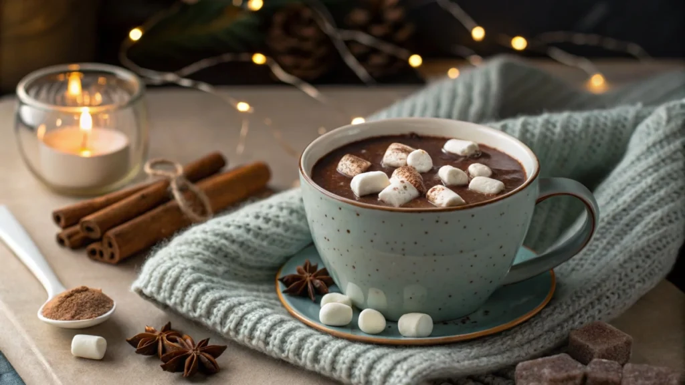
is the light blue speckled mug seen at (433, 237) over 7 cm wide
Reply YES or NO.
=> YES
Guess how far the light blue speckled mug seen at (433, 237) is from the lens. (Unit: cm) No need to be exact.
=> ~55 cm
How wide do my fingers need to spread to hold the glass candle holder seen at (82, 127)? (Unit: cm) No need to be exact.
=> ~8 cm
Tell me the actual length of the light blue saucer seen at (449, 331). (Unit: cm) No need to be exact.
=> ~12 cm
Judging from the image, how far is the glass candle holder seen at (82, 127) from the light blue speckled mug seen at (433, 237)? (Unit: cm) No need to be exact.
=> ~28 cm
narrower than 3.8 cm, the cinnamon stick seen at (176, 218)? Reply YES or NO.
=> YES
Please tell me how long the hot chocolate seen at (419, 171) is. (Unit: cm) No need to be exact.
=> ~10 cm
